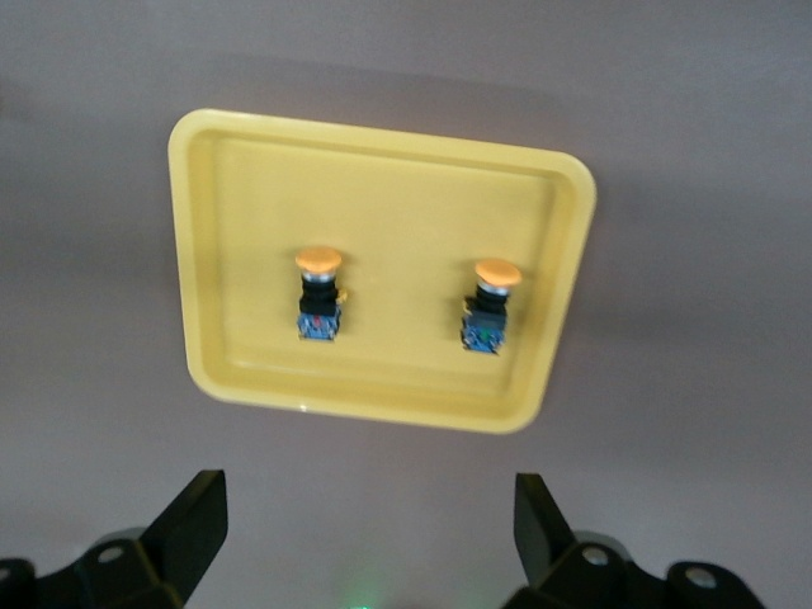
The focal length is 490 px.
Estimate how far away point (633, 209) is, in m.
0.408
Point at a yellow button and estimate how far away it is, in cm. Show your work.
Position in the image: (497, 273)
Edge pixels: (476, 273), (520, 273)
Size in pixels = 520 - 476 = 44 px
Actual size ~ 3.8 cm
Depth = focal length * actual size / size in pixels = 490 * 3.8 / 44 = 42.3 cm
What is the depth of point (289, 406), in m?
0.480
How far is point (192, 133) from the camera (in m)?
0.372
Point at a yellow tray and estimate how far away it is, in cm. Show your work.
Position in the image: (412, 206)
Edge pixels: (178, 250), (568, 297)
Size in pixels = sqrt((568 - 178)**2 + (297 - 250)**2) = 393 px
Actual size ~ 33.5 cm
Depth = focal length * actual size / size in pixels = 490 * 33.5 / 393 = 41.8 cm
